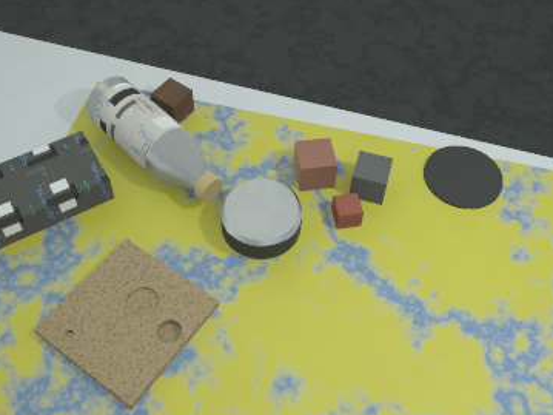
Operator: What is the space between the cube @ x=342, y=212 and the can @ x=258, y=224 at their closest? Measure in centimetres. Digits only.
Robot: 3.6
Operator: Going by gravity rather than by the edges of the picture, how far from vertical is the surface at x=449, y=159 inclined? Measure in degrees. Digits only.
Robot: 90
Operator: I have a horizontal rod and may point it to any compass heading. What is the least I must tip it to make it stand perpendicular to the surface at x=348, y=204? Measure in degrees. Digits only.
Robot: 90
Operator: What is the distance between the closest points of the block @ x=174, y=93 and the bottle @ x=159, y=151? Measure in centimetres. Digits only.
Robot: 0.7
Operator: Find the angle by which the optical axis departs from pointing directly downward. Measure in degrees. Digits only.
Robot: 35
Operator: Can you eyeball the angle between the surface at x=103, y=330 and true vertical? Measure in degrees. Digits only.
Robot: 90
